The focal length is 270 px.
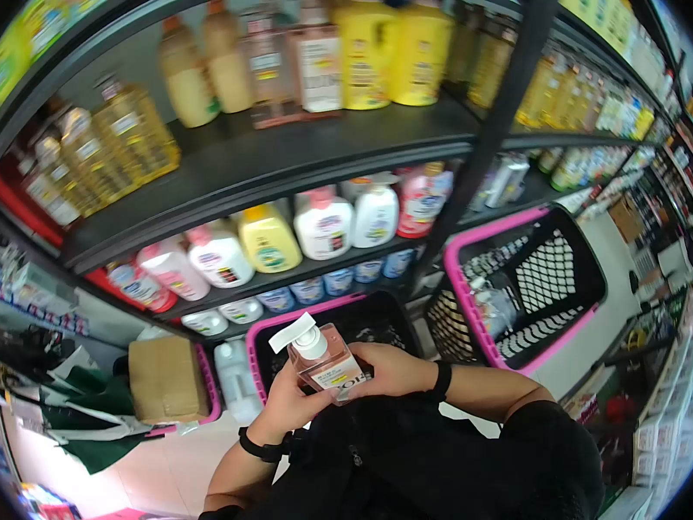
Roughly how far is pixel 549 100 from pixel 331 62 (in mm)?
496

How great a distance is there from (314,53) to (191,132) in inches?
12.15

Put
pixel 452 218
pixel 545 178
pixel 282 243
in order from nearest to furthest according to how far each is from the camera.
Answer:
1. pixel 282 243
2. pixel 452 218
3. pixel 545 178

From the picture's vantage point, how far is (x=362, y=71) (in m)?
0.347

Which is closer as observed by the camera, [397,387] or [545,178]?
[397,387]

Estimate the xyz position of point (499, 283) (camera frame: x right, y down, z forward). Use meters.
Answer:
(0.636, 0.098, 0.973)

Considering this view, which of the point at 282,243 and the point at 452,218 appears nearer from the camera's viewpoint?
the point at 282,243

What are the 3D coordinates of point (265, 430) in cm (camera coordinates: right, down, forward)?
(-11.5, 24.4, 31.1)

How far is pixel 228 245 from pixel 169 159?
0.210 metres

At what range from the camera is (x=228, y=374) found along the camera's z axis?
33.63 inches

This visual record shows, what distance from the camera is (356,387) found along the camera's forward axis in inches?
14.16

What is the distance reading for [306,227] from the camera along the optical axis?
0.549m

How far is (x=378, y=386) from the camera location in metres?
0.353

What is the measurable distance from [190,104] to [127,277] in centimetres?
37.7

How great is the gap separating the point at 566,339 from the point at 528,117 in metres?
0.517

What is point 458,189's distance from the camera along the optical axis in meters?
0.609

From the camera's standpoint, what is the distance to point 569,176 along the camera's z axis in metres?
0.719

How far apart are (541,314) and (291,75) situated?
1.097m

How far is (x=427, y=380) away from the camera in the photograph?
349mm

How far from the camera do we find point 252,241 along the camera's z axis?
20.25 inches

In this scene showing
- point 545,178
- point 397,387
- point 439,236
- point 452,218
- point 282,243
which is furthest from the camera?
point 545,178

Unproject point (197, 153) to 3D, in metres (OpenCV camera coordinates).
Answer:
(-0.297, -0.212, 0.443)
